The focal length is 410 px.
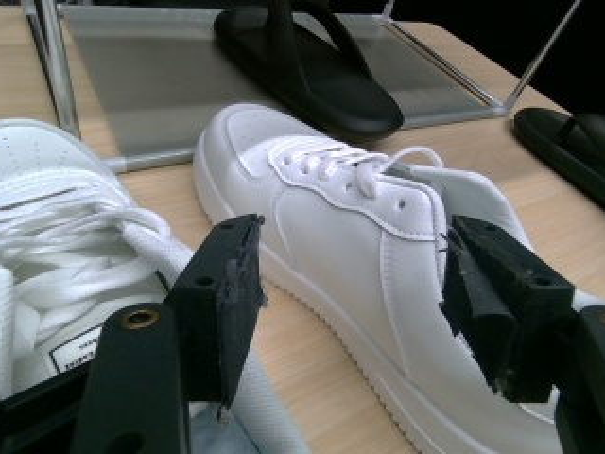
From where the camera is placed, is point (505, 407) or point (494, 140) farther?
point (494, 140)

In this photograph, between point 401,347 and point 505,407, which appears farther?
point 401,347

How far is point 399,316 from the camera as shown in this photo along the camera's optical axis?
172mm

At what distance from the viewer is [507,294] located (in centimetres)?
7.6

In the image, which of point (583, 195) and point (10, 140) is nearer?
point (10, 140)

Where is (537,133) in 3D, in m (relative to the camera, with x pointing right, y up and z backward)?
(0.262, 0.104, -0.444)

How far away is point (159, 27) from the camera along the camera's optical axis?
17.81 inches

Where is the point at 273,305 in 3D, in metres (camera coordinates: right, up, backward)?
(-0.017, -0.047, -0.244)

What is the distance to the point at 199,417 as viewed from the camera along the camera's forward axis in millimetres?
159

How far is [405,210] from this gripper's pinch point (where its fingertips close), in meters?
0.064

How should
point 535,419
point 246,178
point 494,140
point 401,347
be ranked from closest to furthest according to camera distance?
point 535,419, point 401,347, point 246,178, point 494,140

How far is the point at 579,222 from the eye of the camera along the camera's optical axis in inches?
14.85

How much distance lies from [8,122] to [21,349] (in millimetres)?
151

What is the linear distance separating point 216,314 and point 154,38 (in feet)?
1.443

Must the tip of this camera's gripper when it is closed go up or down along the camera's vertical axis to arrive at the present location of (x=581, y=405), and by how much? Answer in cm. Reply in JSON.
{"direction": "down", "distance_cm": 2.2}

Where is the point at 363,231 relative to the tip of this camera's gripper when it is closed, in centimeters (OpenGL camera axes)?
(1.3, 0.5, -6.8)

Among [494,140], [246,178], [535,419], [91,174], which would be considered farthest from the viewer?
[494,140]

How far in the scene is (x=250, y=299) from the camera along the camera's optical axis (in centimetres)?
9.5

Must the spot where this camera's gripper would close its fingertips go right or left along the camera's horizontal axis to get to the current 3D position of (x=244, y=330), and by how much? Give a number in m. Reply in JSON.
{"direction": "left", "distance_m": 0.027}

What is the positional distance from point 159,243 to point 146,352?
0.073 m

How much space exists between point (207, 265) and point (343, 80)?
0.349m

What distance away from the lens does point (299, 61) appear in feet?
1.213

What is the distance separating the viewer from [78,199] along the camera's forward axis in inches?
6.51

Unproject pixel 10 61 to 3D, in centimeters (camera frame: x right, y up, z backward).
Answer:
(-24.9, 14.1, -35.8)

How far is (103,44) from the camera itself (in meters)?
0.403

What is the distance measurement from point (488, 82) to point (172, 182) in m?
0.479
